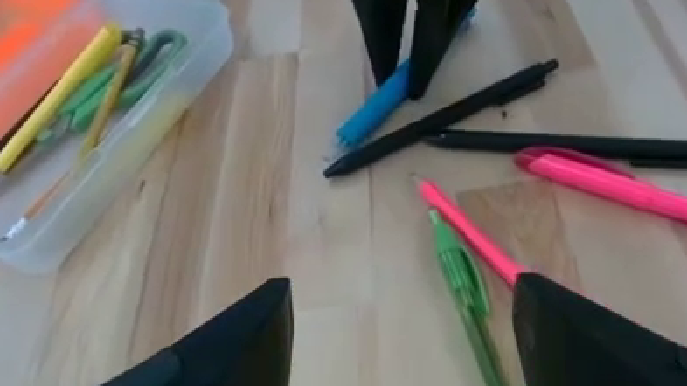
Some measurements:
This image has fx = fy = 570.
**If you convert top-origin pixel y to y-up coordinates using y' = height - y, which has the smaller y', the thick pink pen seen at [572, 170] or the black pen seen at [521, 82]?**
the thick pink pen

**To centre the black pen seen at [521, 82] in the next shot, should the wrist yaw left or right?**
right

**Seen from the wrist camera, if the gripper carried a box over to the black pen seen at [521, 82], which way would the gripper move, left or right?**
right

